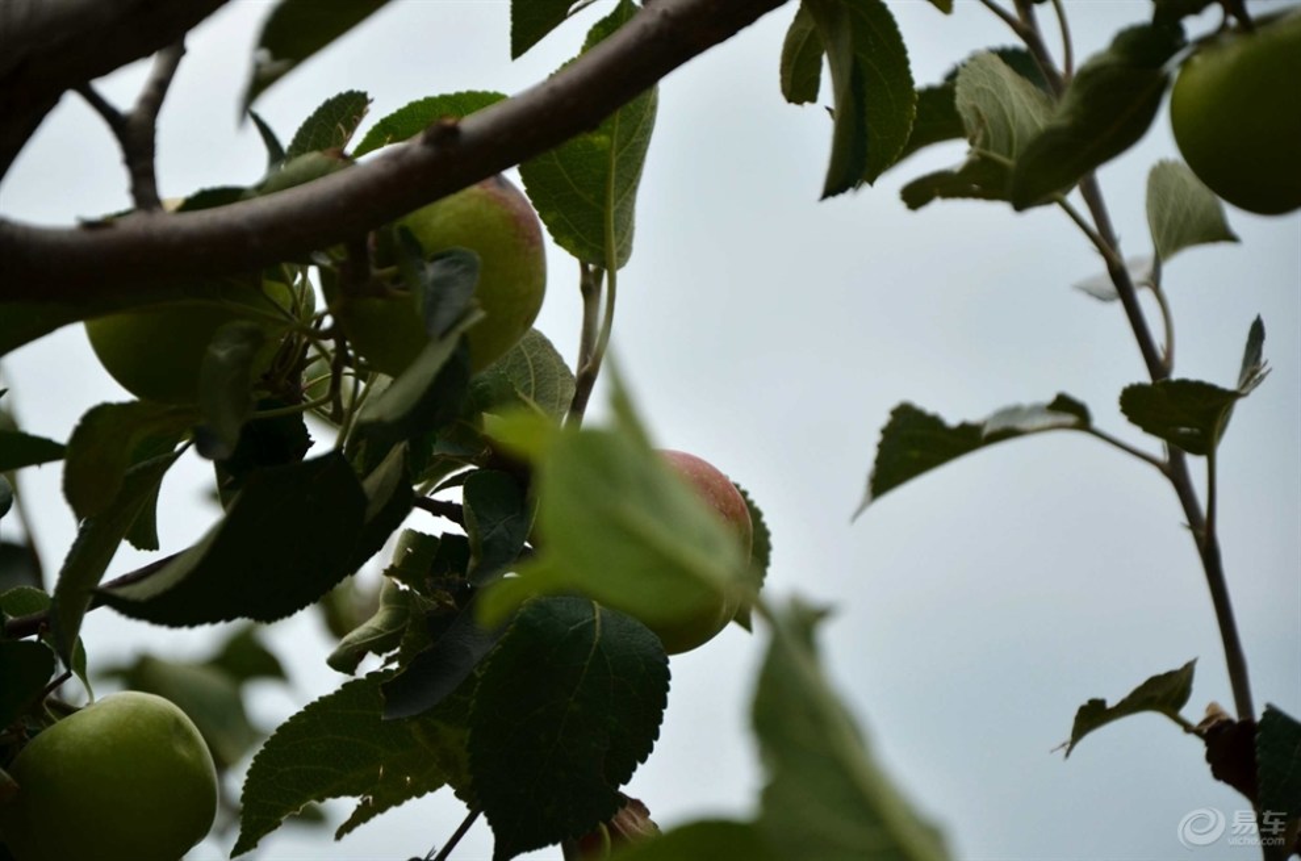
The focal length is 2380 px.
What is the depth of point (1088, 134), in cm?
68.9
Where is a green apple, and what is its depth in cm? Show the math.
Location: (185, 338)
Edges: (101, 362), (306, 299)
Size in pixels = sqrt((306 - 101)^2 + (362 - 299)^2) = 214 px
Real size ≈ 6.5 cm
Depth = focal length * real size / size in pixels = 2380 * 6.5 / 214 = 72.3 cm
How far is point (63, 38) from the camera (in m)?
0.61
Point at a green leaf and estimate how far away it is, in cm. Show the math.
Location: (258, 551)
Edges: (132, 617), (363, 493)
Size in pixels = sqrt((363 - 132)^2 + (617 - 493)^2) = 262 px
Real size ≈ 7.8 cm
Depth = focal length * real size / size in pixels = 2380 * 7.8 / 262 = 70.9 cm
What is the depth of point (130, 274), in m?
0.59
